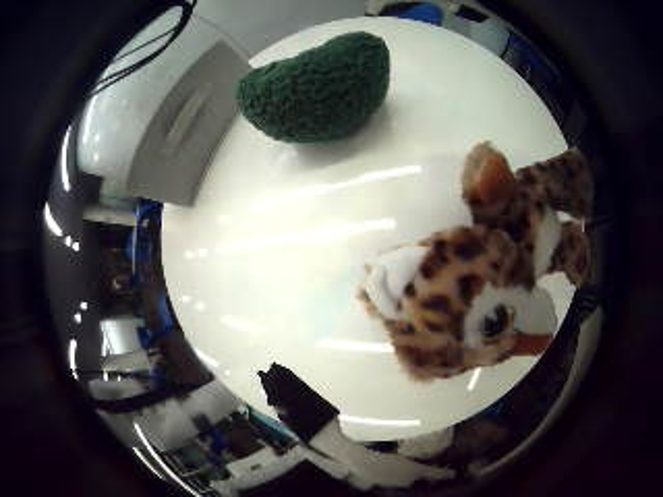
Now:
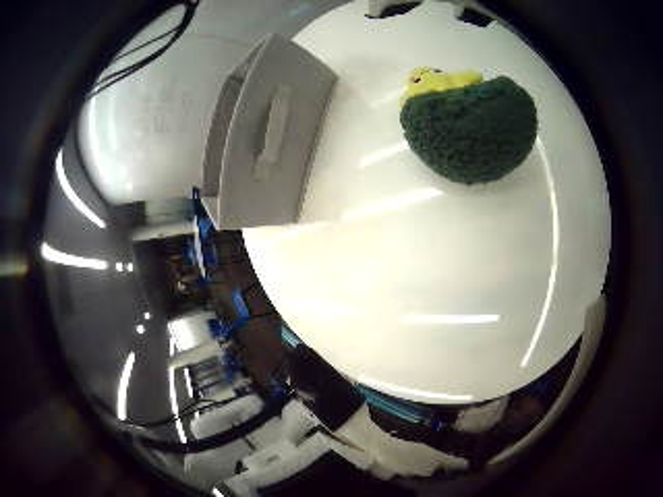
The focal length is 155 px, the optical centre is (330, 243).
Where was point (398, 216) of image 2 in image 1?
[254, 192]
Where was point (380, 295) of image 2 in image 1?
[233, 279]
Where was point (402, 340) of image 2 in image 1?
[255, 339]
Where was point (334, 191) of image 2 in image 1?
[221, 175]
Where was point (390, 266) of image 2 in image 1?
[241, 245]
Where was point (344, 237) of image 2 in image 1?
[216, 217]
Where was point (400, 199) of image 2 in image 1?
[259, 177]
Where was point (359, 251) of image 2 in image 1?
[223, 231]
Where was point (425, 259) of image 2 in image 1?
[269, 236]
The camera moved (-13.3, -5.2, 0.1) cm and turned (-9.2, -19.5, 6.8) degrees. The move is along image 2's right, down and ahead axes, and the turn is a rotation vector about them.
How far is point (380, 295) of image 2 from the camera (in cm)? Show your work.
In image 1: (233, 279)
Lens distortion: too large to triangulate
Depth by eye ≈ 22.4 cm
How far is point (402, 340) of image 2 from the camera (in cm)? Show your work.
In image 1: (255, 339)
Lens distortion: too large to triangulate
Depth by eye ≈ 20.4 cm
